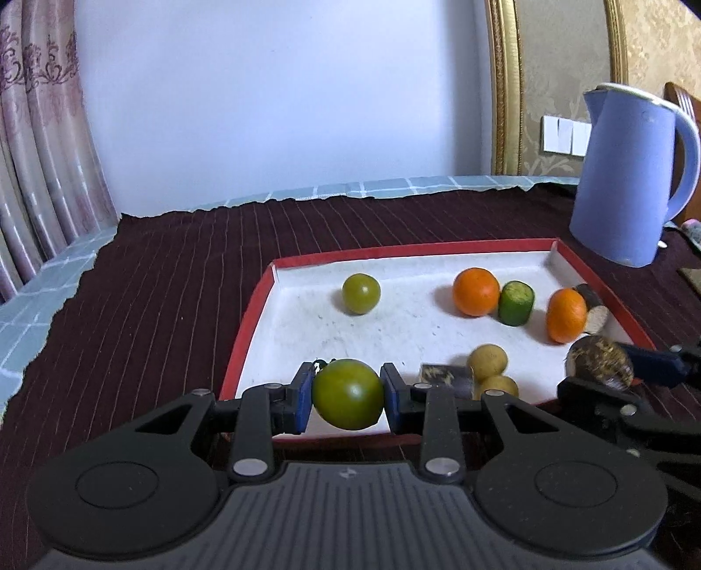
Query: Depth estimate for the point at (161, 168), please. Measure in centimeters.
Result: 83.6
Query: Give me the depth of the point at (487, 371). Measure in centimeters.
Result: 19.6
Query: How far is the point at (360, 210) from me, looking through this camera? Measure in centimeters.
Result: 47.9
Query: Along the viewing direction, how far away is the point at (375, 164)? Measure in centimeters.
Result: 81.2
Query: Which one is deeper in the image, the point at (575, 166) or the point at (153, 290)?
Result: point at (575, 166)
